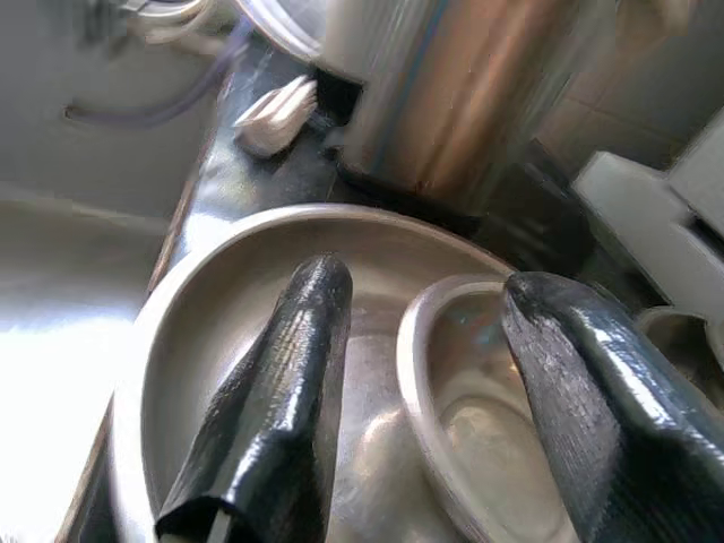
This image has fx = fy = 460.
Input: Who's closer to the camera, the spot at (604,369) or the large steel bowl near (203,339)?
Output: spot at (604,369)
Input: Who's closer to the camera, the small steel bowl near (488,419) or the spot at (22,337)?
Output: small steel bowl near (488,419)
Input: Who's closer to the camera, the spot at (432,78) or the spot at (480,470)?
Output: spot at (480,470)
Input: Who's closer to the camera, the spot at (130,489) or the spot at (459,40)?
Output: spot at (130,489)
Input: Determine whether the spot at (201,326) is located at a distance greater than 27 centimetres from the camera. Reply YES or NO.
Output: NO
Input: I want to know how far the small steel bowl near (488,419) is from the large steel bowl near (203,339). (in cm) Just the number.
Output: 11.4
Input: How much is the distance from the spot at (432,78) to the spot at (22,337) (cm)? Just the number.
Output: 41.4
